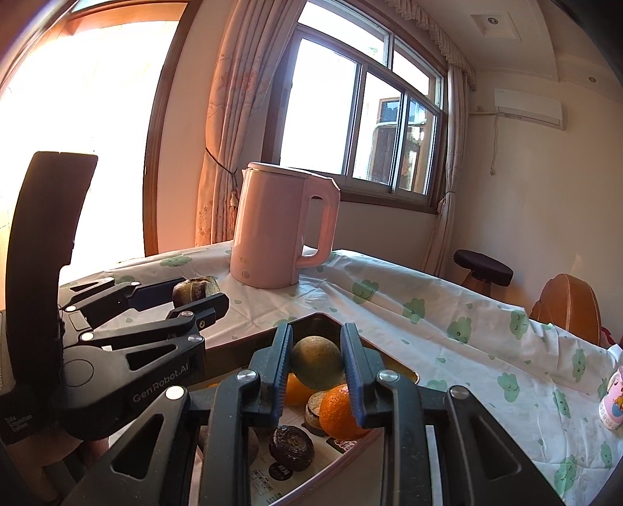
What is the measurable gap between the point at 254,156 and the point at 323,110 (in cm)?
58.0

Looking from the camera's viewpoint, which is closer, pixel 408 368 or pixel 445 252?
pixel 408 368

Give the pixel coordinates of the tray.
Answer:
[249,350]

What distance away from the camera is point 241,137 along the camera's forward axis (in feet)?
2.77

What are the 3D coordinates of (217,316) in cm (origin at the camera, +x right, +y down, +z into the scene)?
(-6.8, 3.4, 15.5)

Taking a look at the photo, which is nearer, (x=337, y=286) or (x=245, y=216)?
(x=245, y=216)

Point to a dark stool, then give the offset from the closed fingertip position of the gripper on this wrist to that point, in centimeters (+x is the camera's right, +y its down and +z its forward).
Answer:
(483,269), offset (138.3, -2.9, 147.0)

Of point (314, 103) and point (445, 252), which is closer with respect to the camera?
point (314, 103)

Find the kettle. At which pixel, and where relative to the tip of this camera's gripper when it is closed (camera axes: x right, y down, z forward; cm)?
[273,230], offset (-7.1, -10.1, 27.1)

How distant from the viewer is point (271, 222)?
395 mm

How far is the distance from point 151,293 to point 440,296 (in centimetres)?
42.2

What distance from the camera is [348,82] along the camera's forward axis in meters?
1.22

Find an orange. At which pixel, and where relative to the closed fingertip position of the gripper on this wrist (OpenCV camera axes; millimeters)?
(339, 413), offset (16, 62, 11)

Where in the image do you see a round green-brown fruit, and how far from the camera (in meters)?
(317, 362), 0.102 meters

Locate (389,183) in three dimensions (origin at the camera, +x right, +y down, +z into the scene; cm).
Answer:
(59.9, -67.2, 174.9)

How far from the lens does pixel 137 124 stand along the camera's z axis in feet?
2.21

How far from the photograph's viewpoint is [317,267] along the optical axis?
0.49 meters

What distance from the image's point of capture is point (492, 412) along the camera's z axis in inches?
7.39

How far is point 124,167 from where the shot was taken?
0.72 meters

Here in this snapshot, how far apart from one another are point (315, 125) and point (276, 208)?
3.697 feet

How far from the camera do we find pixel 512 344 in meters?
0.28

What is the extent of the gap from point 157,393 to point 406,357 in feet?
0.95
